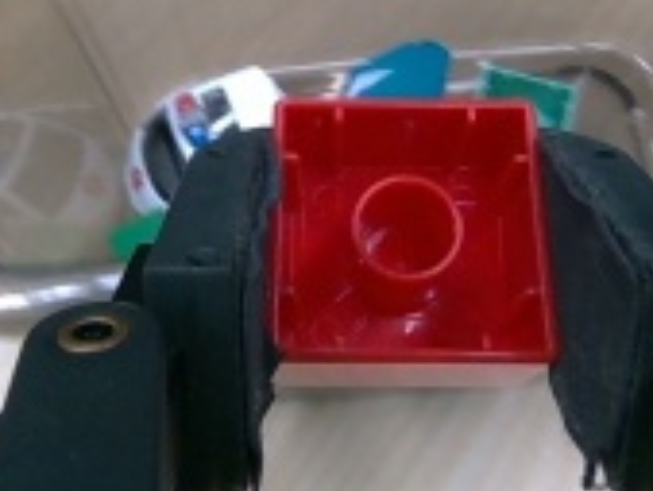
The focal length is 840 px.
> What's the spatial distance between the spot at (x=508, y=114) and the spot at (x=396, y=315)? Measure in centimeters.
3.0 cm
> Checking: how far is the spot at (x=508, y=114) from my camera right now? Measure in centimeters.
About 10.8 cm.
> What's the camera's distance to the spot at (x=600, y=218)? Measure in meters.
The camera is 0.083 m from the spot at (x=600, y=218).
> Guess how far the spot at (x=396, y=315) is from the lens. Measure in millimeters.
Looks like 102 mm.
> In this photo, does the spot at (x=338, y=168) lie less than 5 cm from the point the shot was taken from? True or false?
False
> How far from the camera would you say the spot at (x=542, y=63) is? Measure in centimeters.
The spot at (x=542, y=63) sits about 31.8 cm away.
